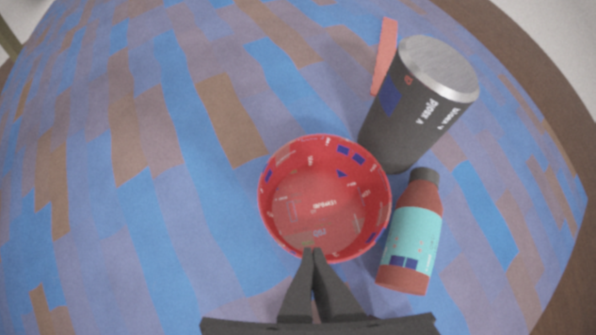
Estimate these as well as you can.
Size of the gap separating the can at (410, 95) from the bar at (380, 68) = 3.4 cm
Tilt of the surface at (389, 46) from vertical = 90°
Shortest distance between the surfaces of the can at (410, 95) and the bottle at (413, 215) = 0.4 cm
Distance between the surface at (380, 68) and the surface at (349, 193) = 18.5 cm
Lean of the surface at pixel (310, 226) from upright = 90°
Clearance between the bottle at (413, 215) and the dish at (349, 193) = 1.3 cm
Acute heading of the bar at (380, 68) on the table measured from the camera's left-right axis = 72°
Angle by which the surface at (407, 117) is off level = 90°
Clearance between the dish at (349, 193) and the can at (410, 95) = 1.6 cm
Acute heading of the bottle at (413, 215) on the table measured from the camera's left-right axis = 69°
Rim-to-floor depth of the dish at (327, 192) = 3.8 cm
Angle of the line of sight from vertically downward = 25°
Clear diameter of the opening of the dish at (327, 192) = 9.7 cm
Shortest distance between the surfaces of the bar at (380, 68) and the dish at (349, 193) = 10.7 cm
